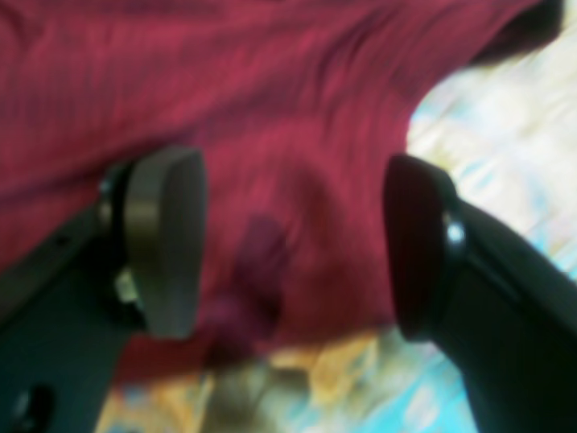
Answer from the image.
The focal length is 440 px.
The real-world distance between pixel <156, 390> and pixel <576, 252> is approximately 168 millimeters.
The photo places pixel <18, 91> at a depth of 181 millimeters.
From the lens, pixel <156, 390> is about 165 millimeters away.
Comparing pixel <153, 409> with pixel <504, 296>, the object at greater depth is pixel <153, 409>.
Measured from the camera, pixel <530, 115> is 180 millimeters away.
From the lens, pixel <576, 252> is about 171 millimeters away.
The depth of pixel <447, 162> is 177 millimeters.
